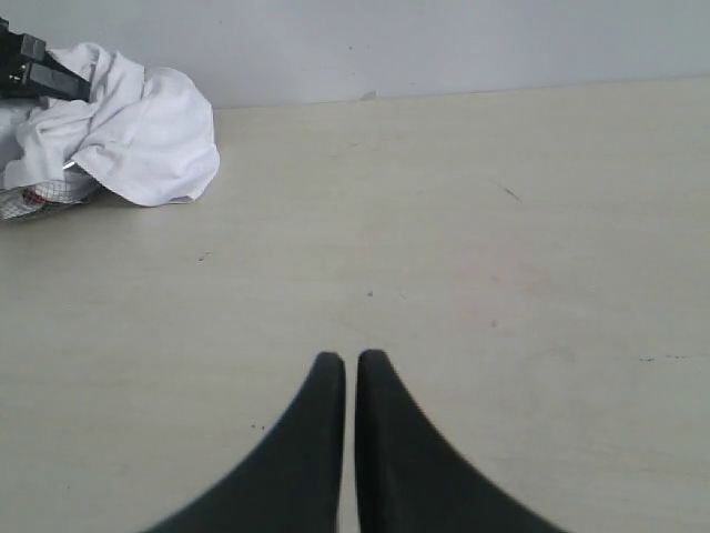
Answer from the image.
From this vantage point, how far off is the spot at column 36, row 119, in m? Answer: Approx. 0.497 meters.
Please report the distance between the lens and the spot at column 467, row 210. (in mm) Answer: Approx. 460 millimeters.
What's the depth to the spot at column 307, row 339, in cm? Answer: Approx. 37.4 centimeters.
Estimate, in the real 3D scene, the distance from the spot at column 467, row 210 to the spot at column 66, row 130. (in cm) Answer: Approx. 36.9 centimeters.
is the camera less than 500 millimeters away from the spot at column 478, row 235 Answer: Yes.
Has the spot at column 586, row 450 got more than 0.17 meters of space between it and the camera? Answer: Yes.
